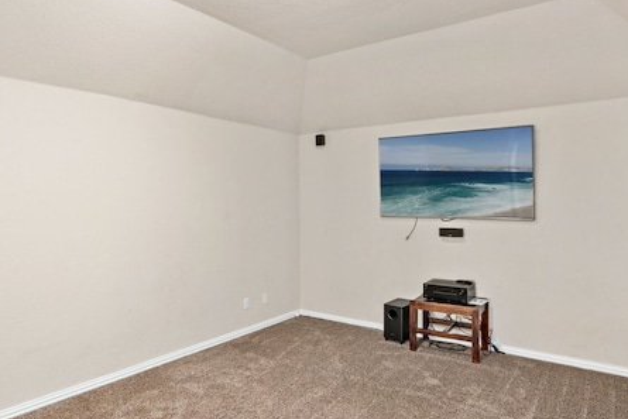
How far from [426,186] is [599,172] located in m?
1.41

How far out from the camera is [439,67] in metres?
3.94

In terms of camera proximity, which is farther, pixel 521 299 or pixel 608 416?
pixel 521 299

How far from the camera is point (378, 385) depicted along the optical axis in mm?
3436

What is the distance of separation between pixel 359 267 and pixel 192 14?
3.12 metres

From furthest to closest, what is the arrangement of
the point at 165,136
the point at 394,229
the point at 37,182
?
the point at 394,229, the point at 165,136, the point at 37,182

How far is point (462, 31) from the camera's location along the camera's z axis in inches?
140

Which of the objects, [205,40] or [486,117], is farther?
[486,117]

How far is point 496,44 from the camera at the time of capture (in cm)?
360

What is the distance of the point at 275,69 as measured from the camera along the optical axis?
13.8 ft

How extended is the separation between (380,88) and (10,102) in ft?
10.1

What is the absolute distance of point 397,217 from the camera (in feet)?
15.8

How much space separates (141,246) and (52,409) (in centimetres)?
131

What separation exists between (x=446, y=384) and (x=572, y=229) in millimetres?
1686

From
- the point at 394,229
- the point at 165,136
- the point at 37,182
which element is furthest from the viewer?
the point at 394,229

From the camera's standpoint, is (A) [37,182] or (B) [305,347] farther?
(B) [305,347]

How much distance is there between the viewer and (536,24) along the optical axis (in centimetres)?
335

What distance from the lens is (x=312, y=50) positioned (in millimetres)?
4049

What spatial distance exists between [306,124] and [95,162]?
99.4 inches

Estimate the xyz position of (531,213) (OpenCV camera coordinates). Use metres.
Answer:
(1.87, 0.03, 4.08)

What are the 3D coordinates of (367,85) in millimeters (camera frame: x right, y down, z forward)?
(505, -1197, 4388)

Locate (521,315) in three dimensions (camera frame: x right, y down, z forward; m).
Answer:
(1.82, 0.93, 4.17)

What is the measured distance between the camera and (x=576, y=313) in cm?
393
